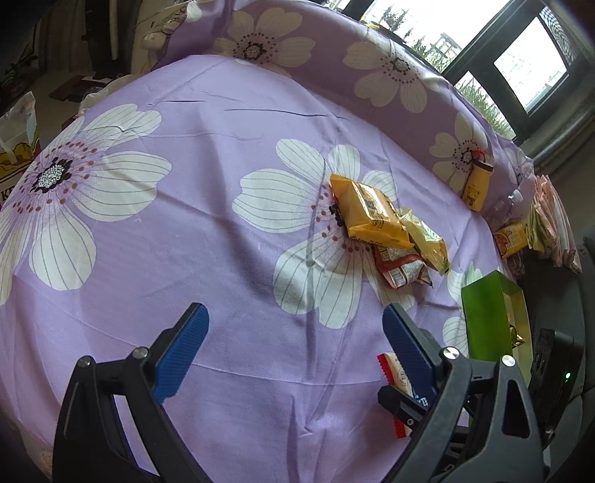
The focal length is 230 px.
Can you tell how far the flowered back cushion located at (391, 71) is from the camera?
363 millimeters

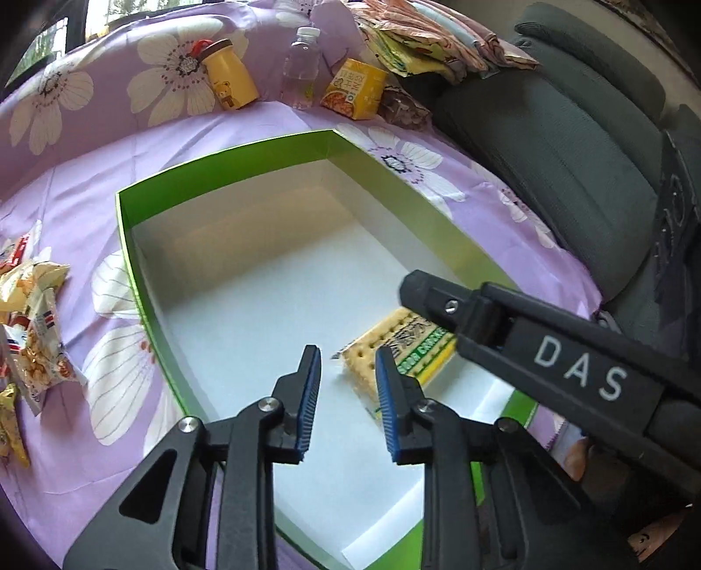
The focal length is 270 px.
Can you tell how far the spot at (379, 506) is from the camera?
127 millimeters

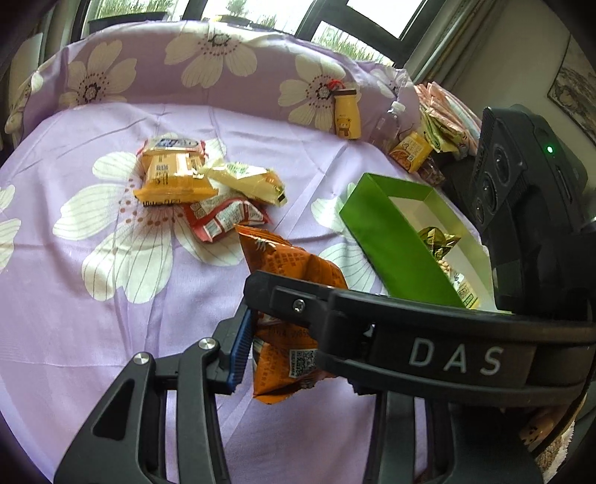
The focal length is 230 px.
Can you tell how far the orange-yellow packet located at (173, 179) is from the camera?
186 millimeters

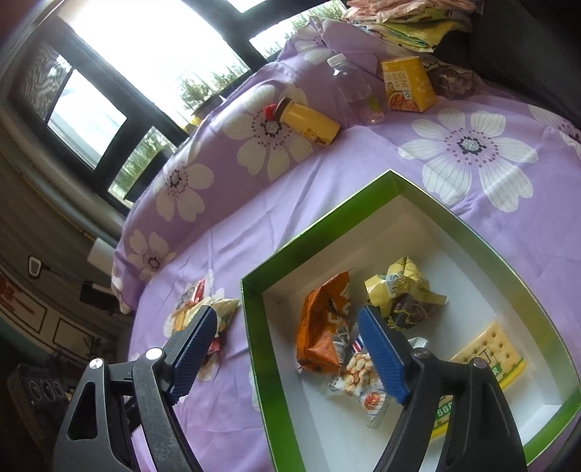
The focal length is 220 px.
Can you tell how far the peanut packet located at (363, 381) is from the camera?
131 millimeters

